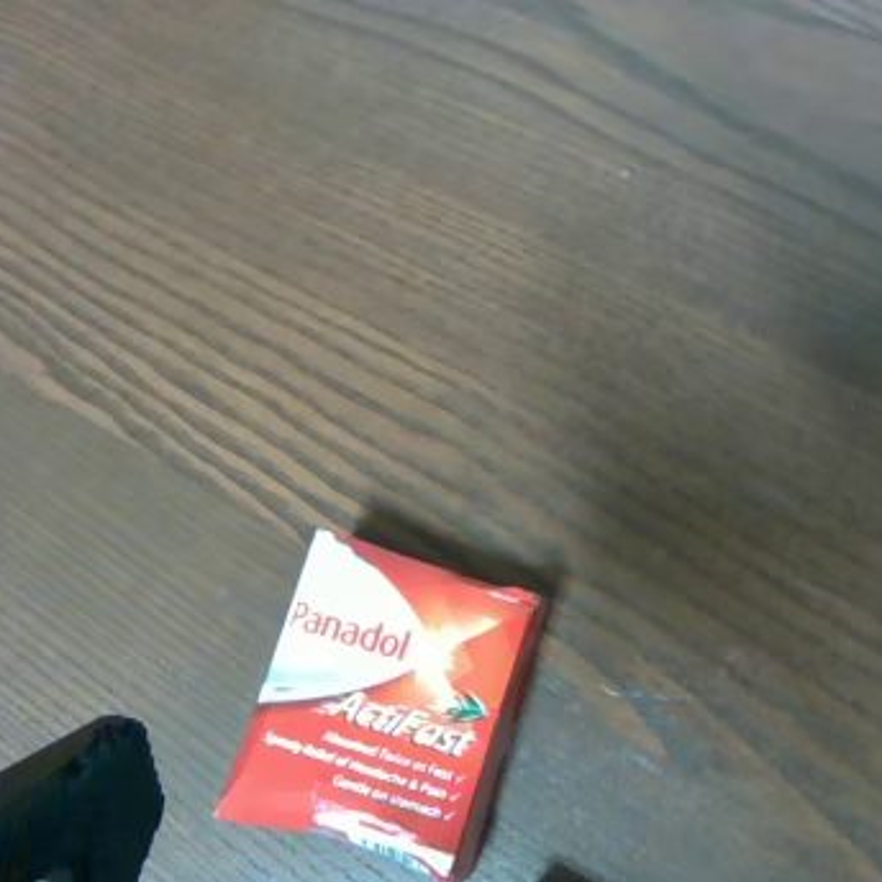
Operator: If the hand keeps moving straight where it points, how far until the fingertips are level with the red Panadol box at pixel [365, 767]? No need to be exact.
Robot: 10 cm.
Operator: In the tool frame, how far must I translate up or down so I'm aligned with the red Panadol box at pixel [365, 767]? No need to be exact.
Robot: Down by 10 cm.
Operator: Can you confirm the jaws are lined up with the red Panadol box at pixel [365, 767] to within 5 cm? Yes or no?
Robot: No.
